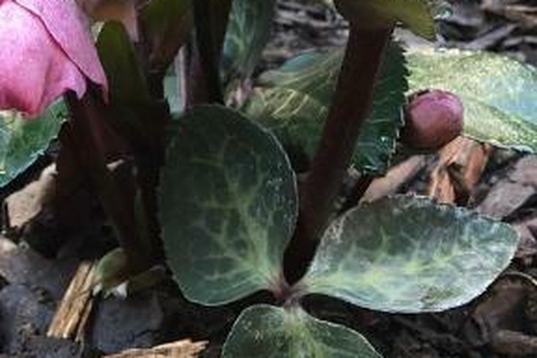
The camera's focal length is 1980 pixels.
camera-to-green leaf seen at (409, 256) distance: 395 mm.
3D distance between the green leaf seen at (409, 256) and point (58, 247): 95 mm.
point (342, 357) depth from viewpoint: 379 mm.
